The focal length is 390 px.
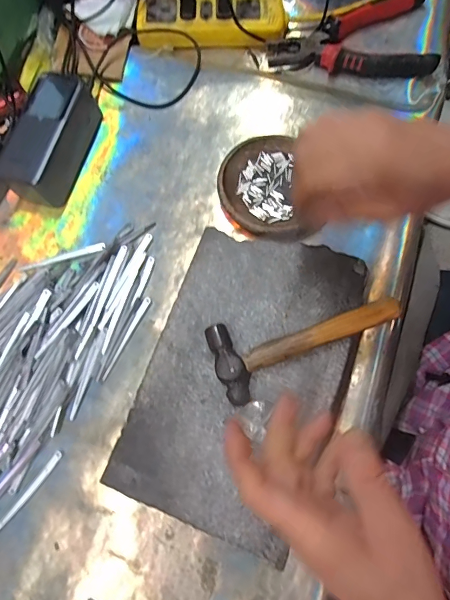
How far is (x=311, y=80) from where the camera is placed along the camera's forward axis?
46.6cm

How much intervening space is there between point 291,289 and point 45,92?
1.090 feet

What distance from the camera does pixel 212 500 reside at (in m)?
0.299

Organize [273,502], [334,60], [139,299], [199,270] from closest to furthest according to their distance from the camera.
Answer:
[273,502] < [199,270] < [139,299] < [334,60]

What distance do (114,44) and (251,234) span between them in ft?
0.933

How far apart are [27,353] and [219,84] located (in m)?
0.358

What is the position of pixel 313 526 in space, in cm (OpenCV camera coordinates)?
(4.7, 12.0, 20.4)

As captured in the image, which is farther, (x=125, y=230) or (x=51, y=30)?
(x=51, y=30)

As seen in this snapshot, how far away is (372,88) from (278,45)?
12.4 centimetres

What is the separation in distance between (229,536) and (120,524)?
0.118 meters

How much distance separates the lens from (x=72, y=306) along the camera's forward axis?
39.5 cm

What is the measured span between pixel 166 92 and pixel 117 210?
158 mm

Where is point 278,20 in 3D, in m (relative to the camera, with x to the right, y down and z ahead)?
(0.064, -0.326, 0.459)

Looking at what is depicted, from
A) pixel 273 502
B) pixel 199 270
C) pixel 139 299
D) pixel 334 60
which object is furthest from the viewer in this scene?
pixel 334 60

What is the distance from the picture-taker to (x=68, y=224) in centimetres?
43.5

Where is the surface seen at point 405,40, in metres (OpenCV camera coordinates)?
(0.228, -0.324, 0.483)

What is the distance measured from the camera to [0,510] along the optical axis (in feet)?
1.198

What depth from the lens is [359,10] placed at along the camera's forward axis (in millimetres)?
466

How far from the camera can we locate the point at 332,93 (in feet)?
1.495

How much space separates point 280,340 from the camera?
31.5cm

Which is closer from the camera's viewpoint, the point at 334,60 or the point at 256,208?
the point at 256,208

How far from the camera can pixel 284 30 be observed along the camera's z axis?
48.1 cm

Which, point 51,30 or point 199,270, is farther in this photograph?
point 51,30
